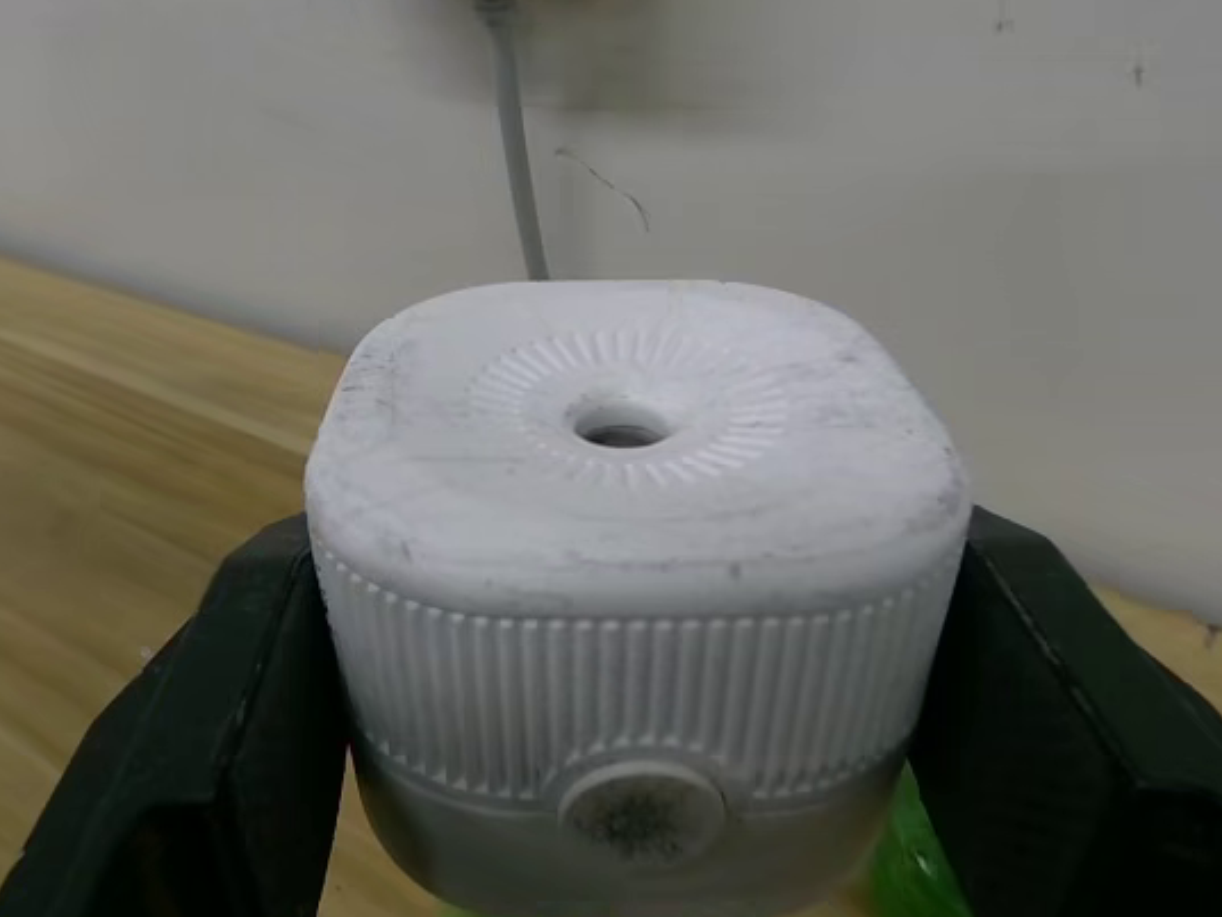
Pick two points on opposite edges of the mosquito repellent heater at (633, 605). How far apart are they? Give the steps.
Actual span ≈ 4.9 cm
Endpoints: (326, 605), (947, 605)
Apparent span = 947 − 326 = 621 px
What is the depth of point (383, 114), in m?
0.294
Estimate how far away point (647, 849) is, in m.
0.071
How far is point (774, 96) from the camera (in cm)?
21.7
